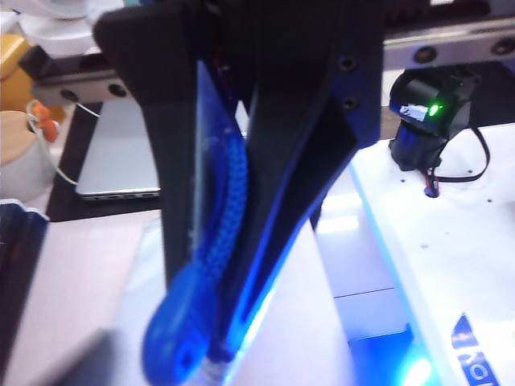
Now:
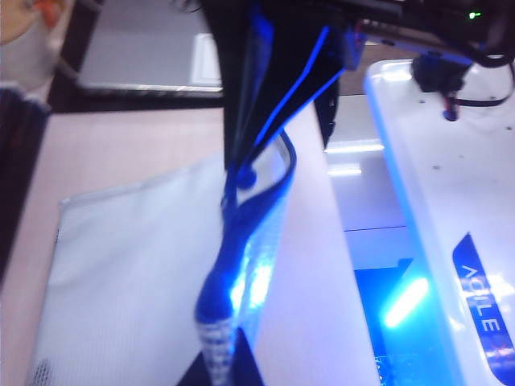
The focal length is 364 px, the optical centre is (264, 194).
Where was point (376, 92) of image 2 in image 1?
[359, 175]
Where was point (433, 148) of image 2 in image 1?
[418, 226]
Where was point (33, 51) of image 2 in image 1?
[34, 166]
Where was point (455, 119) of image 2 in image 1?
[436, 195]
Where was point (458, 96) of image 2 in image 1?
[436, 173]
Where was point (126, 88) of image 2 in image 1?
[122, 192]
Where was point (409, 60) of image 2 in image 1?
[386, 141]
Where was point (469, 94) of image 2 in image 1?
[447, 170]
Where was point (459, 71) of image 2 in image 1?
[432, 151]
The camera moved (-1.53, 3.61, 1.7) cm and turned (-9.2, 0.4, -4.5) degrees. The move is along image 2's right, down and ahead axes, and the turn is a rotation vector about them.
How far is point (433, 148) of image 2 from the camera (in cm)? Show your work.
Same point in image 1: (418, 226)
Lens distortion: small
Corrected for the turn = (418, 226) rotated by (9.2, -0.4, 4.5) degrees = (414, 179)
Disparity in y = 179 - 148 = 31 px
Pixels from centre = 179 - 194 = -15 px
Depth = (focal length × move down - pixels from centre × move ahead) / disparity = (364 × 3.61 - (-15) × 1.7) / 31 = (1314.04 - (-25.5)) / 31 = 1339.54 / 31 = 43.2 cm
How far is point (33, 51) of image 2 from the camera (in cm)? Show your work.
Same point in image 1: (34, 166)
Lens distortion: small
Corrected for the turn = (34, 166) rotated by (9.2, -0.4, 4.5) degrees = (29, 87)
Disparity in y = 87 - 51 = 36 px
Pixels from centre = 87 - 194 = -107 px
Depth = (focal length × move down - pixels from centre × move ahead) / disparity = (364 × 3.61 - (-107) × 1.7) / 36 = (1314.04 - (-181.9)) / 36 = 1495.94 / 36 = 41.6 cm
